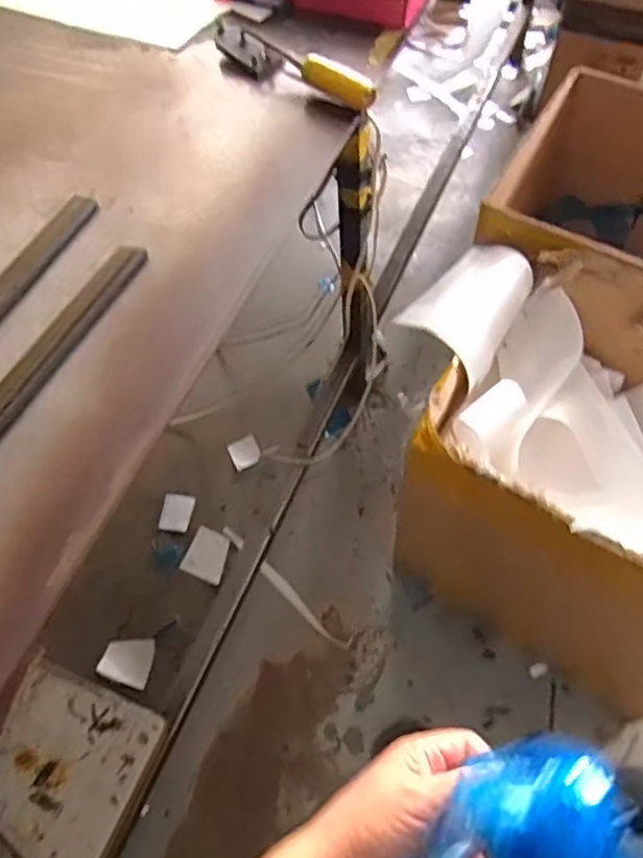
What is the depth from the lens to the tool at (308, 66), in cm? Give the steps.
Edge pixels: (214, 39), (375, 98)
Real size parallel to the image plane ≈ 23.4 cm
Apparent size = √((375 − 214)² + (98 − 39)²) = 171 px
Focal length ≈ 660 px
Distance from the camera = focal length × real size ÷ apparent size = 660 × 23.4 ÷ 171 = 90.3 cm
